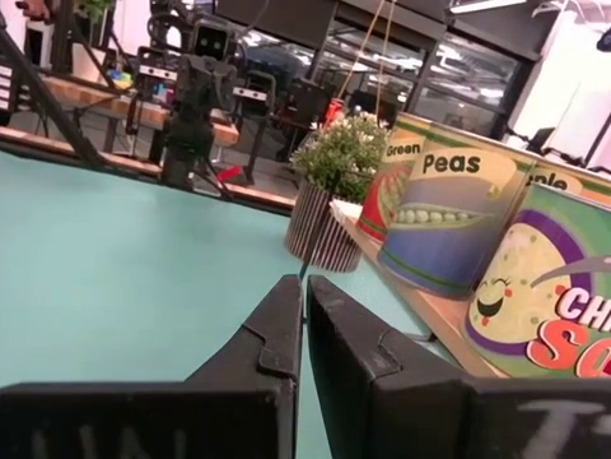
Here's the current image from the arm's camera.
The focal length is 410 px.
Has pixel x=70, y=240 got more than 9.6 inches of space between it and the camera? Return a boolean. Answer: True
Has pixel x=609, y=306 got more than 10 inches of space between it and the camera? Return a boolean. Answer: False
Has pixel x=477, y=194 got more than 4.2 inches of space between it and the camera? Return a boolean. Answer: True
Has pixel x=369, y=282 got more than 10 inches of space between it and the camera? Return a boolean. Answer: True
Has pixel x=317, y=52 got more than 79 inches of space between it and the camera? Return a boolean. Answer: True
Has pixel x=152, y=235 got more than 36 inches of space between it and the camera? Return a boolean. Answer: False
